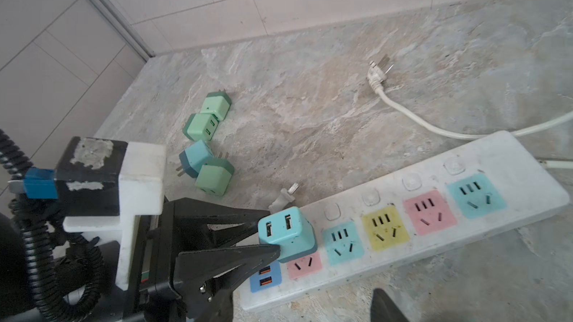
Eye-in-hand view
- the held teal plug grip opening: 1.6 in
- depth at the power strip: 9.0 in
